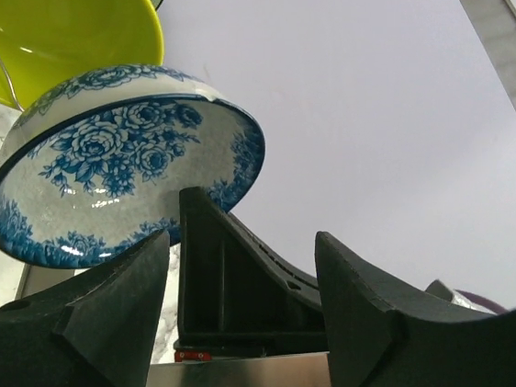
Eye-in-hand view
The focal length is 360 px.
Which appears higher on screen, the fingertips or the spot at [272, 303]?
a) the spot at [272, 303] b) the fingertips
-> b
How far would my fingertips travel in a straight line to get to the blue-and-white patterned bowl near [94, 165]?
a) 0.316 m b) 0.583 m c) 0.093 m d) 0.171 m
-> c
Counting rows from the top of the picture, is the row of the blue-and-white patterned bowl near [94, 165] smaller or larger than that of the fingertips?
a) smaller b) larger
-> a
